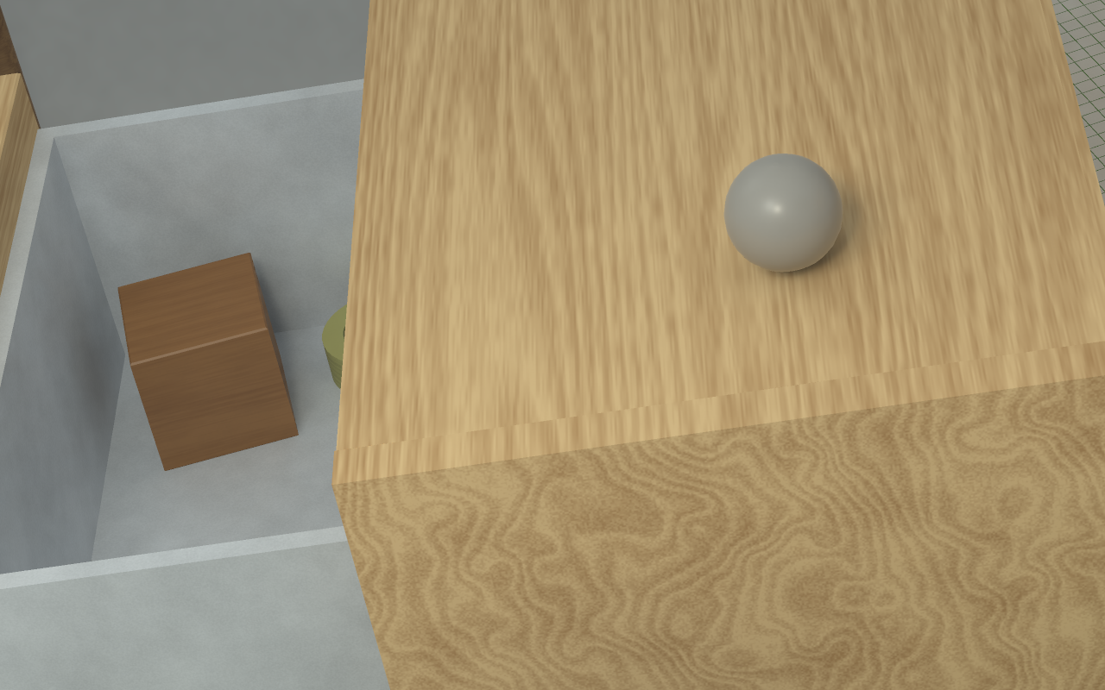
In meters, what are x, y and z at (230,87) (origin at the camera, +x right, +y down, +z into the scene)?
(-0.302, -0.241, 2.941)

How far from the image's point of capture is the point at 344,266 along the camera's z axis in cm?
134.6

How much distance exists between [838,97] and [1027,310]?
0.494 ft

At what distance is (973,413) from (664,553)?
0.113m

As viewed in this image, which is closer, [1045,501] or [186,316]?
[1045,501]

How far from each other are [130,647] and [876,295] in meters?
0.287

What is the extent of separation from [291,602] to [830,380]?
20.8cm

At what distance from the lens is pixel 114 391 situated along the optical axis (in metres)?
1.344

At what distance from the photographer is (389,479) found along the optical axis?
1012 millimetres

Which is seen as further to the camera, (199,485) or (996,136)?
(199,485)

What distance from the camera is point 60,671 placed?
3.608 feet

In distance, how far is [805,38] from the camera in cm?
117.5

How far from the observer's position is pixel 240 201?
4.346 ft

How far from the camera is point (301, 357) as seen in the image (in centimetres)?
134.9

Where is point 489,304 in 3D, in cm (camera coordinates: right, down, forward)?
(-2.2, -1.4, 107.6)

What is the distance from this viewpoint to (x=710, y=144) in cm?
113.0

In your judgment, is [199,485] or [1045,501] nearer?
[1045,501]

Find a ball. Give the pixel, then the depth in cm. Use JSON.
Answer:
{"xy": [783, 212], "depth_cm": 103.4}
